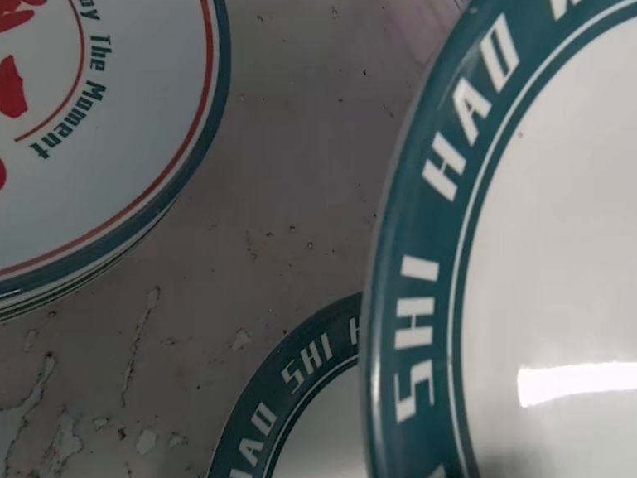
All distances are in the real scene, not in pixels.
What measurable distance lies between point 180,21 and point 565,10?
15.9cm

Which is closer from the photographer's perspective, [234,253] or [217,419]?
[217,419]

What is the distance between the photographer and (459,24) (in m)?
0.089

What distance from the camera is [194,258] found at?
237mm

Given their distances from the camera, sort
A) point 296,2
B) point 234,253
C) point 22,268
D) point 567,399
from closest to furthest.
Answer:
1. point 567,399
2. point 22,268
3. point 234,253
4. point 296,2

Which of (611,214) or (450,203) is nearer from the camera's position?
(450,203)

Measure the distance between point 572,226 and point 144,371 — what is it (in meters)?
0.162

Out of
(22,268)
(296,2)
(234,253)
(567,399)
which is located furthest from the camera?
(296,2)

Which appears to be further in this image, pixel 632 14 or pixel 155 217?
pixel 155 217

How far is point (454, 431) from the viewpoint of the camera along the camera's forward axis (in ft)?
0.324

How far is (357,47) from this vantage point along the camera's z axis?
315 mm

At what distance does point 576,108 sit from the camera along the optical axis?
4.38 inches

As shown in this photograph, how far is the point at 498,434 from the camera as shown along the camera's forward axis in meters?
0.107

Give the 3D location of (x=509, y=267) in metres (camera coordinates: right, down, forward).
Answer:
(0.039, 0.006, 0.108)

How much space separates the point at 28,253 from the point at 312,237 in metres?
0.121

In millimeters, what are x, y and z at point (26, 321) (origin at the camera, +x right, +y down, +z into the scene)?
(-98, 27, 206)

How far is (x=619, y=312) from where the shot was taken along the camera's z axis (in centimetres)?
11.9

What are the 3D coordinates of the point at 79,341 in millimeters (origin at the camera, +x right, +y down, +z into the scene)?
(-83, 34, 211)

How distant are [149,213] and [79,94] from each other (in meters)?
0.054

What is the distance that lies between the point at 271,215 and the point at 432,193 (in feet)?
0.566

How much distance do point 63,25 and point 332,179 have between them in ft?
0.413

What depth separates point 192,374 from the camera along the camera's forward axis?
0.222 m

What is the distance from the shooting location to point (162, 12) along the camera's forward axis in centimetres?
22.3
